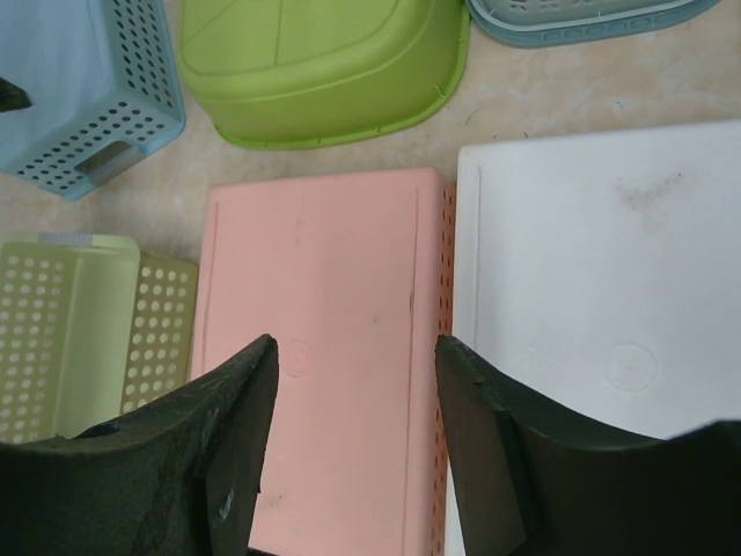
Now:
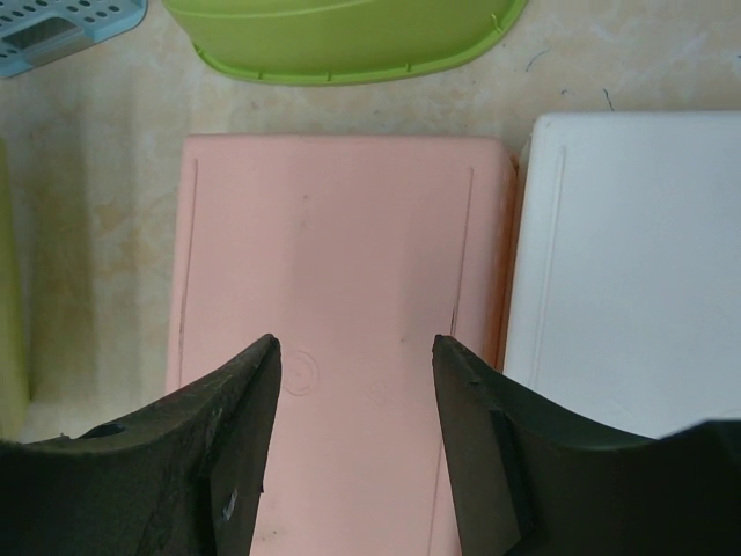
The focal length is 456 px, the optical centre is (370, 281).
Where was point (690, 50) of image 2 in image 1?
[582, 100]
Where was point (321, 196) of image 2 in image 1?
[310, 220]
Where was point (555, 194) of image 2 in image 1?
[476, 200]
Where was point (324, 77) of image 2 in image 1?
[315, 141]
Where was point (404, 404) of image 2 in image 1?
[379, 373]
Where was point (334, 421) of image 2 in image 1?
[325, 394]
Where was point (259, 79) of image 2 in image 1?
[265, 147]
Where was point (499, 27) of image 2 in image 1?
[442, 94]
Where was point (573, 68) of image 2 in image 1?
[500, 119]
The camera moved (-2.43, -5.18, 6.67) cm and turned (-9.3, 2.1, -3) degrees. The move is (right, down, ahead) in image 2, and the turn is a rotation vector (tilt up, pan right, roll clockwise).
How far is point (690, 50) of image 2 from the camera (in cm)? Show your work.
In image 1: (582, 100)
Lens distortion: small
Without the rotation = (582, 100) rotated by (9.3, -2.1, 3) degrees = (590, 24)
Shift in x = 590 - 690 = -100 px
Pixels from centre = 590 - 370 = 220 px
Depth = (focal length * move right - pixels from centre * move ahead) / shift = (456 * (-2.43) - 220 * 6.67) / (-100) = (-1108.08 - 1467.4) / (-100) = -2575.48 / (-100) = 25.8 cm
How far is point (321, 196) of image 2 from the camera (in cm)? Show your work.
In image 1: (310, 220)
Lens distortion: small
Without the rotation = (310, 220) rotated by (9.3, -2.1, 3) degrees = (296, 138)
Shift in y = 138 - 196 = -58 px
Pixels from centre = 138 - 281 = -143 px
Depth = (focal length * move down - pixels from centre * move ahead) / shift = (456 * (-5.18) - (-143) * 6.67) / (-58) = (-2362.08 - (-953.81)) / (-58) = -1408.27 / (-58) = 24.3 cm
